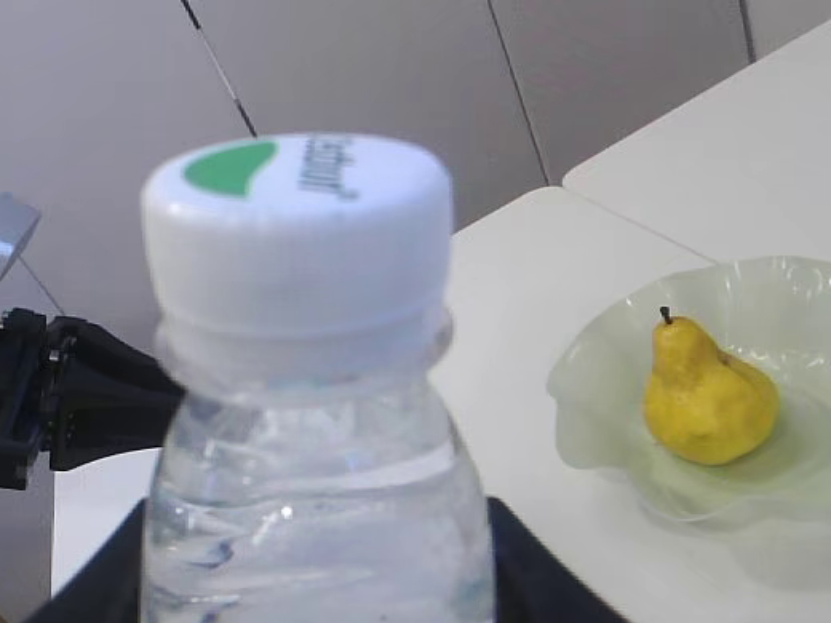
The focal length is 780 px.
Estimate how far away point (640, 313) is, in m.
0.556
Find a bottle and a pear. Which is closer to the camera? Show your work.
Bottle: pixel (315, 527), depth: about 10.2 cm
Pear: pixel (708, 396), depth: about 46.5 cm
Compare the depths: 10.2 < 46.5
Answer: bottle
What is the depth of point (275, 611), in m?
0.099
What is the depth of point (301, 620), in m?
0.098
